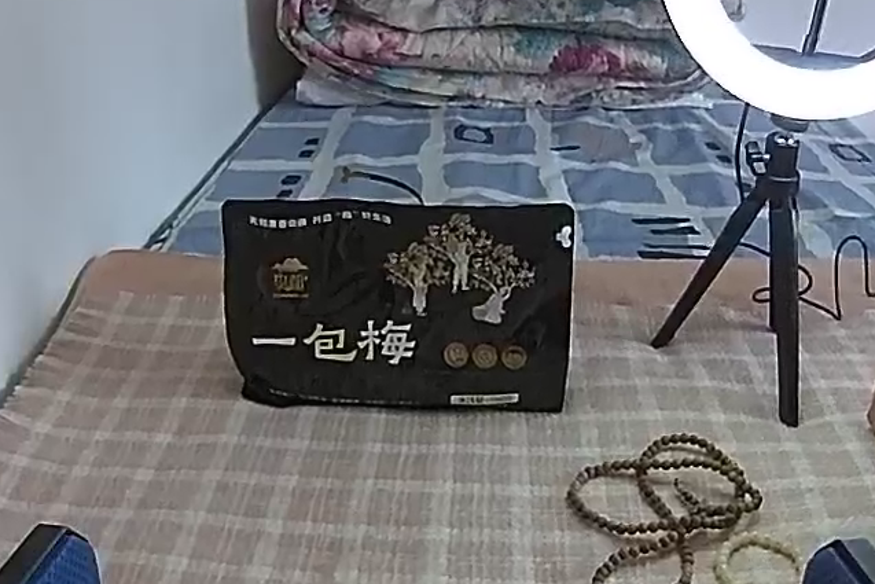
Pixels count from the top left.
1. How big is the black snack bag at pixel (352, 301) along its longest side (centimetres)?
Approx. 23.3 centimetres.
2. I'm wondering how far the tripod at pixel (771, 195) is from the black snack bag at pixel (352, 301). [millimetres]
Approx. 303 millimetres.
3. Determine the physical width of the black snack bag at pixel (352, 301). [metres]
Approx. 0.141 metres.
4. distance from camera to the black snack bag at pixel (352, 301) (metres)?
Approx. 0.568 metres.
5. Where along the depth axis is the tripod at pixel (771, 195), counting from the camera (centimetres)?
Approx. 56.6 centimetres.
